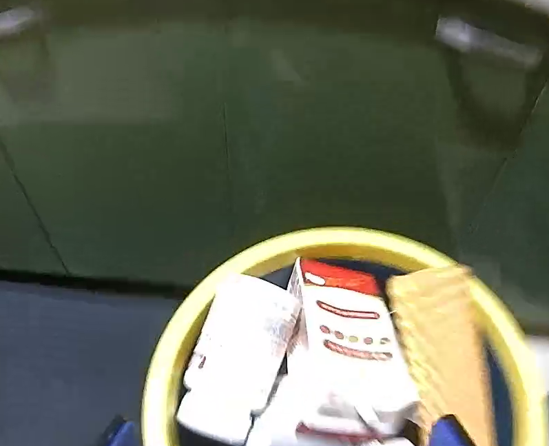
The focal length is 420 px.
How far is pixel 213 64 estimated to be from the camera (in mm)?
537

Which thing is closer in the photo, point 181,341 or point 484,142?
point 181,341

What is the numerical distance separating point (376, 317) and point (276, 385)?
6.5 centimetres

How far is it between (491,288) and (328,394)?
31.26 inches

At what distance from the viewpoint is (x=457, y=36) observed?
1.488ft

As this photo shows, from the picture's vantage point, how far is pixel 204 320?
23.6 cm

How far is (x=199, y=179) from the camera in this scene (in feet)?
2.31

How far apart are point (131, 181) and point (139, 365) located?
0.44 metres

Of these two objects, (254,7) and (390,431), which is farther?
(254,7)

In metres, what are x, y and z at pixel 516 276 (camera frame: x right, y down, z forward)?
(0.512, 0.091, 0.790)

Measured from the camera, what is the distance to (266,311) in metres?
0.22

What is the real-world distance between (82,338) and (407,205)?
0.79m

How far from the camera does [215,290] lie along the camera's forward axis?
9.46 inches

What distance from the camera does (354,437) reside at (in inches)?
7.41

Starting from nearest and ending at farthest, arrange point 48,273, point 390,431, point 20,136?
point 390,431
point 20,136
point 48,273

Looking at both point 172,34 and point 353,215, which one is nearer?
point 172,34

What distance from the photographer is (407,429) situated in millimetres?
188

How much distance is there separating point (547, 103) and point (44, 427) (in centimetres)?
113.0

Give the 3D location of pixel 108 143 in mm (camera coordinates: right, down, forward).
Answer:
(-266, -138, 650)

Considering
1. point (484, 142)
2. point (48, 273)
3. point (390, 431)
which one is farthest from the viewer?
point (48, 273)

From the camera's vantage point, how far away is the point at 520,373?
0.737 feet

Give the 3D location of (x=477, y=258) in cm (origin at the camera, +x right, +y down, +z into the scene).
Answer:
(40.0, 5.5, 77.1)

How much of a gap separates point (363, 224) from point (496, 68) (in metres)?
0.37
